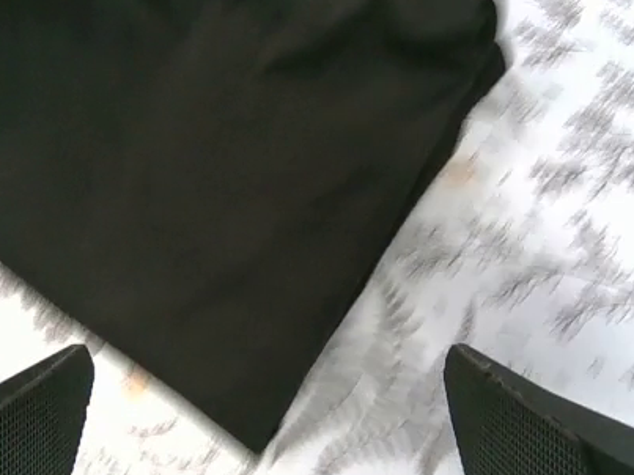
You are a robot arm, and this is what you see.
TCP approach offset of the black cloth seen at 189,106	15.4 centimeters
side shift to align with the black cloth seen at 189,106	left by 3.6 centimeters
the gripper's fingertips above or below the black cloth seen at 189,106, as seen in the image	below
